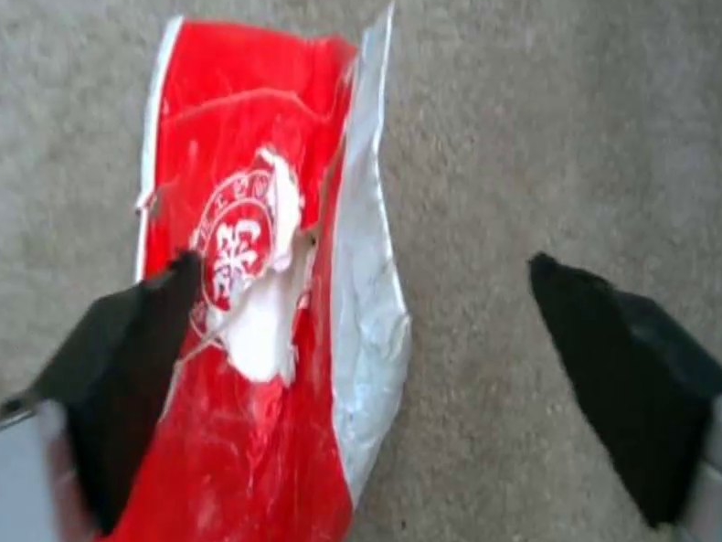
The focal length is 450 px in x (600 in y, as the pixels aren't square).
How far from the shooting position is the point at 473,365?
0.182 meters

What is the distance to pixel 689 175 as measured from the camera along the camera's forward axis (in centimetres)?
24.7

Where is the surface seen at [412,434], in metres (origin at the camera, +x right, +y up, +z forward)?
(0.019, -0.046, 0.168)

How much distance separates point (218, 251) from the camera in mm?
144

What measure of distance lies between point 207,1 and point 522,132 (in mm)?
156

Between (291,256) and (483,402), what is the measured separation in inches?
3.55

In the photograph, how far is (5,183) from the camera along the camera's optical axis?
0.496 feet

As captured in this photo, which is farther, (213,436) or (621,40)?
(621,40)

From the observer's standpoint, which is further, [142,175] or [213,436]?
[142,175]

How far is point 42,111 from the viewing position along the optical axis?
0.162 m

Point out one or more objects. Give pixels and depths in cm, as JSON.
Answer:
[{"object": "red wrapper", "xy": [260, 326], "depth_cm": 13.7}]

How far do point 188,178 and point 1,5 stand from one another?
0.100 metres

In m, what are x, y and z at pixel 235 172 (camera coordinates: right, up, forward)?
(-0.044, 0.026, 0.152)

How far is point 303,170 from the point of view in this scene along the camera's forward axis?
0.489ft

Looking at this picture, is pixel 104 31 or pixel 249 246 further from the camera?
pixel 104 31

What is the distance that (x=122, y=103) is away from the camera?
0.563ft

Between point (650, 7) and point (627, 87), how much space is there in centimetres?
5.6

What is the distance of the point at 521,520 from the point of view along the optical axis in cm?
17.0
